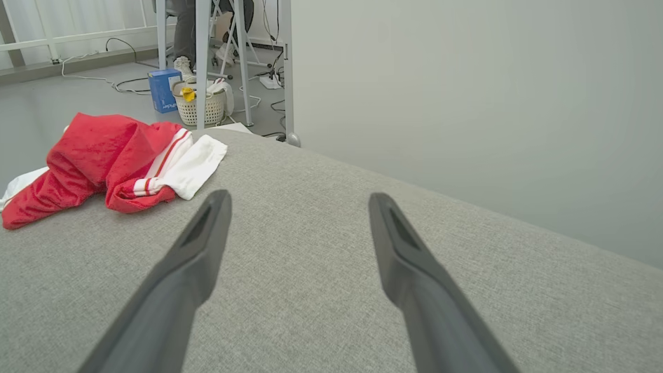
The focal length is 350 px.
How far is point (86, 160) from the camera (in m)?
0.34
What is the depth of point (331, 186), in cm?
37.9
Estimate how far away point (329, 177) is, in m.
0.40
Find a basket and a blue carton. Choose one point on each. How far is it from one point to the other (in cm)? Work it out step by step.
Basket: pixel (214, 109), depth ≈ 144.2 cm
Blue carton: pixel (165, 78), depth ≈ 156.5 cm
Difference across the image ≈ 29.8 cm
Depth difference = 156.5 - 144.2 = 12.3 cm
Total distance = √(difference across the image² + depth difference²) = √(29.8² + 12.3²) = 32.2 cm
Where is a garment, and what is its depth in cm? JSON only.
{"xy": [121, 158], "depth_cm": 33.9}
